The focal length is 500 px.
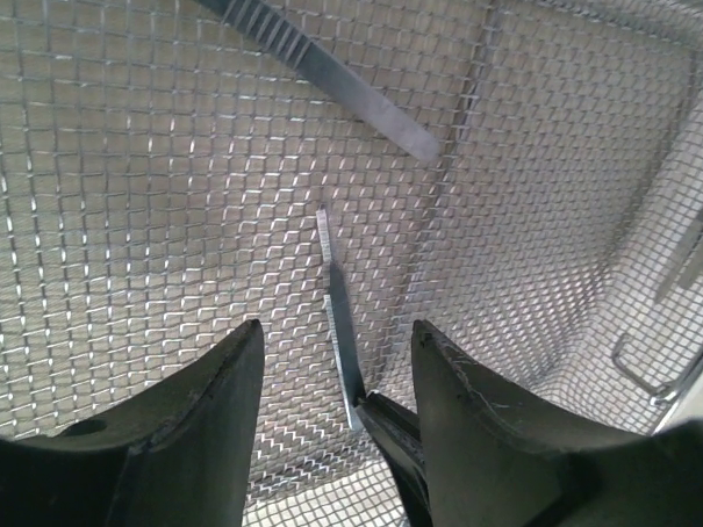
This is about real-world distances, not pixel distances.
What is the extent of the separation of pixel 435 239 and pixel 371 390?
0.260ft

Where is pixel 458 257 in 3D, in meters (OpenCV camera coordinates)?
(0.045, -0.003, 0.214)

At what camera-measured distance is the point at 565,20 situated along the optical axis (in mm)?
176

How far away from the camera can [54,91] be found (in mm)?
105

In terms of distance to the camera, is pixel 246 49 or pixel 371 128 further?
pixel 371 128

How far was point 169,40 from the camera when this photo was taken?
112 mm

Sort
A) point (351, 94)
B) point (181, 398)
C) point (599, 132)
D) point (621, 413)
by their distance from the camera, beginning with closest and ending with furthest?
point (181, 398) < point (351, 94) < point (599, 132) < point (621, 413)

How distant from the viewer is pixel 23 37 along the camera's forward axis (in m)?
0.098

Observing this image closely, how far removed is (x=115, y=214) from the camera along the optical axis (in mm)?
125

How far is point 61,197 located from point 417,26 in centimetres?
10.7

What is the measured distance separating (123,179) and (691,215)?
28.4 cm

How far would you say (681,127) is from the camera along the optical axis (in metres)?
0.258

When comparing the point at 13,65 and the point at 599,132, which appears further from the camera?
the point at 599,132

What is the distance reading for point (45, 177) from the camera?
4.43 inches

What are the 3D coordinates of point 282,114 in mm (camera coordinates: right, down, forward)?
(-19, -41, 137)

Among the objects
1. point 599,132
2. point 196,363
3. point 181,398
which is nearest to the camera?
point 181,398

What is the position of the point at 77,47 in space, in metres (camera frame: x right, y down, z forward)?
(-0.058, -0.045, 0.103)

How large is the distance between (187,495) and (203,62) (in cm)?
9.5

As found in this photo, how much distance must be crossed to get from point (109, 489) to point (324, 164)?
4.61 inches

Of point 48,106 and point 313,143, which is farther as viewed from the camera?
point 313,143

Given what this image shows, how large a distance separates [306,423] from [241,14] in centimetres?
16.3

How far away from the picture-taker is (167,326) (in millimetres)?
152

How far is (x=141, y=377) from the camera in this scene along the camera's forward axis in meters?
0.155
